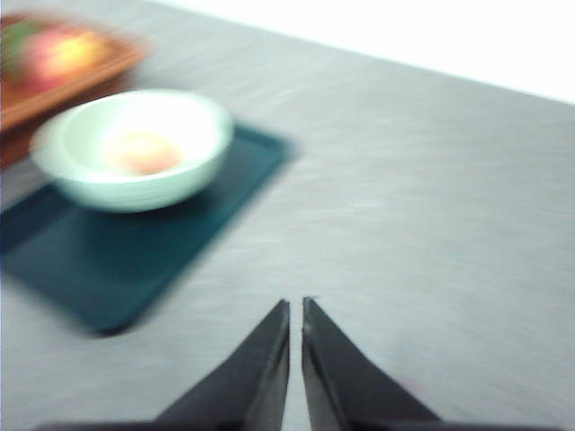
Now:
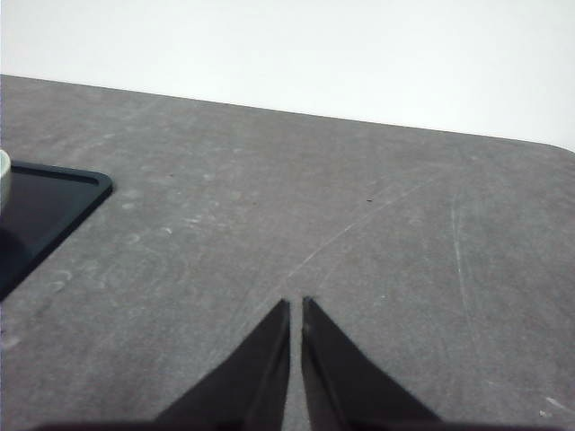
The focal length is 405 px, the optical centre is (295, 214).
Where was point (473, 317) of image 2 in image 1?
out of view
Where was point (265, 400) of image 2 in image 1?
on the gripper
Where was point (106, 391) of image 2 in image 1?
hidden
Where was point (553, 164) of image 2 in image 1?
out of view
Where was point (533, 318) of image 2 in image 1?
out of view
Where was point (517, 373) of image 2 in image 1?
out of view
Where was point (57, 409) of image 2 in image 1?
hidden
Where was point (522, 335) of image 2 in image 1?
out of view
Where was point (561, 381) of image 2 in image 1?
out of view
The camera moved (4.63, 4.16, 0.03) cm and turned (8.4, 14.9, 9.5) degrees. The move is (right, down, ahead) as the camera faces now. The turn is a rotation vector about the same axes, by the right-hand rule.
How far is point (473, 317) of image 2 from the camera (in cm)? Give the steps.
In image 1: out of view, so can't triangulate
Depth ≈ 31.9 cm
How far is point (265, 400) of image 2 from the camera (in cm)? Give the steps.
In image 1: it moves with the camera, so can't triangulate
Depth ≈ 7.5 cm
